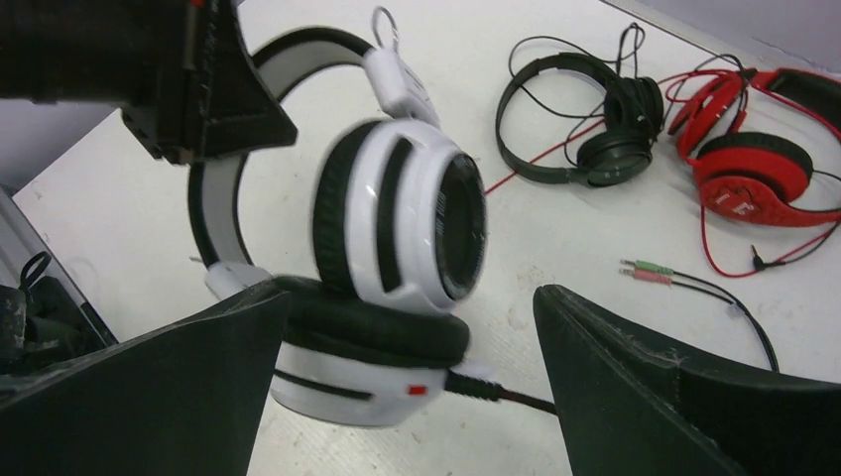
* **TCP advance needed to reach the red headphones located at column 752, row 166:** 7.9 in.
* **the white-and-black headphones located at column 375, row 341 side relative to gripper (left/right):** Left.
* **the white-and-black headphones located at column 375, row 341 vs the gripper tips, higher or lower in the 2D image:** Lower.
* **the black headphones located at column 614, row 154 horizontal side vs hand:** Right.
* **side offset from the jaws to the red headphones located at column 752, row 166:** 11.5 in right.
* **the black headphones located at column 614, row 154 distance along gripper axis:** 9.4 in.
